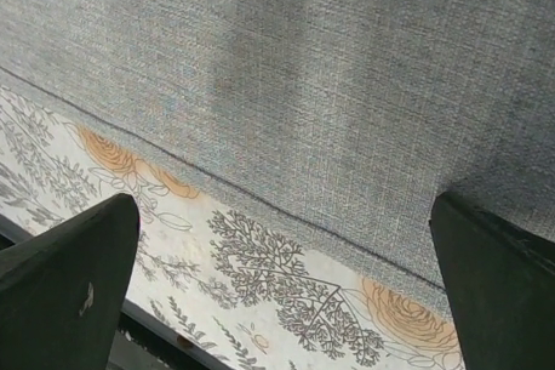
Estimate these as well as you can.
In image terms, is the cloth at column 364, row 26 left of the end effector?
No.
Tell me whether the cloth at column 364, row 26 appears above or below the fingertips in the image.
Above.
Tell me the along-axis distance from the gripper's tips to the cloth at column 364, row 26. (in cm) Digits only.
3.0
